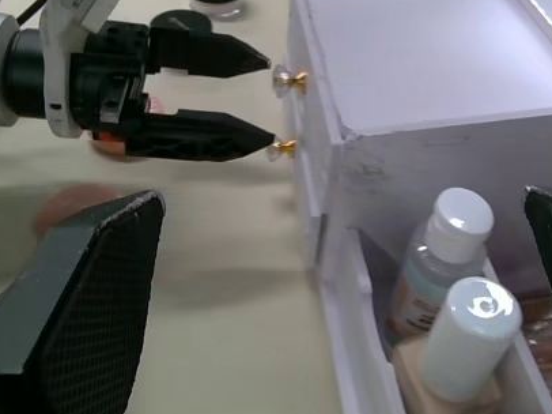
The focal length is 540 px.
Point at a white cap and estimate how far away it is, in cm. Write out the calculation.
Location: (477, 324)
Opposite edges: (434, 325), (502, 356)
Span in the image = √((502 − 434)² + (356 − 325)²) = 75 px
Real span ≈ 2.3 cm
Depth = focal length × real span / span in the image = 540 × 2.3 / 75 = 16.6 cm
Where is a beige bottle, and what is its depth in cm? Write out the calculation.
Location: (443, 367)
Opposite edges: (394, 350), (492, 377)
Span in the image = √((492 − 394)² + (377 − 350)²) = 102 px
Real span ≈ 3.8 cm
Depth = focal length × real span / span in the image = 540 × 3.8 / 102 = 20.1 cm
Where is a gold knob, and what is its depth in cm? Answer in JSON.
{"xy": [287, 76], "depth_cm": 32.5}
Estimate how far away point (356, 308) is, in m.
0.239
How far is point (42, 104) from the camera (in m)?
0.286
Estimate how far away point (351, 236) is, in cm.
25.4
